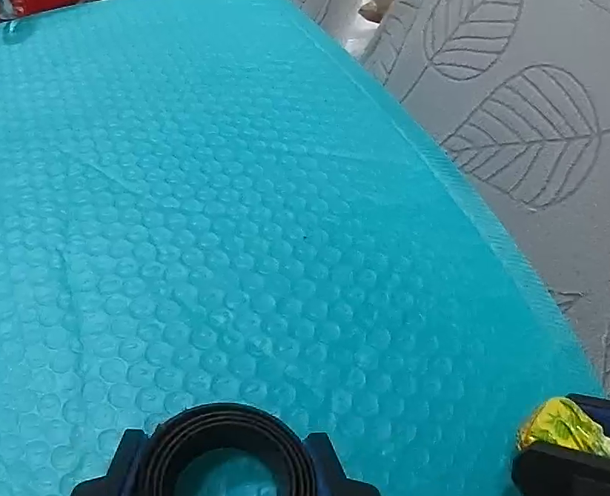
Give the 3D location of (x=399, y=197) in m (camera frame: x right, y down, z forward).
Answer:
(0.039, -0.021, 0.187)

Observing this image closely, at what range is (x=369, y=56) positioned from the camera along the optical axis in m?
0.36

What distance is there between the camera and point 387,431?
0.13 m

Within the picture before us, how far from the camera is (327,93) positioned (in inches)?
8.63

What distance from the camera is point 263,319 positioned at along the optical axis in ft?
0.48

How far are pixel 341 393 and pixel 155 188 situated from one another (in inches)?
4.06

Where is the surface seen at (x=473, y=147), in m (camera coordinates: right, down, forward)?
(0.120, -0.073, 0.304)

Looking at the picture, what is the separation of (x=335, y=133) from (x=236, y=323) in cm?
10.3

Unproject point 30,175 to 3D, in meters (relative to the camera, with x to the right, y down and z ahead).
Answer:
(-0.112, -0.035, 0.165)

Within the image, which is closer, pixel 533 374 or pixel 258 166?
pixel 533 374

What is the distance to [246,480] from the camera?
11.4 centimetres

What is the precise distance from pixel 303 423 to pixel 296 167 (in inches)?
4.08

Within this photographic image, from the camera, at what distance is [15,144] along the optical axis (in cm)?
17.4

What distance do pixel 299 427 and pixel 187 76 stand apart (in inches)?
6.86

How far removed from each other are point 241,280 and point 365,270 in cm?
4.4

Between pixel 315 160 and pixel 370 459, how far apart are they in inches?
4.72

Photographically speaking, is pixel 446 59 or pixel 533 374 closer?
pixel 533 374

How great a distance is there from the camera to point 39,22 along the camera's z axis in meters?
0.23

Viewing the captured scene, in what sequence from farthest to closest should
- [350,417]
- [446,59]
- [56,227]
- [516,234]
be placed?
[446,59] → [516,234] → [56,227] → [350,417]

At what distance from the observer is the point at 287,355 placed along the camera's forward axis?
139mm

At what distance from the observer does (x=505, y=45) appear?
0.28m

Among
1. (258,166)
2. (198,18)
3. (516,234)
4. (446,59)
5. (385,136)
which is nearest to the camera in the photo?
(258,166)

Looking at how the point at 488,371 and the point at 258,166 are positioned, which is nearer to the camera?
the point at 488,371
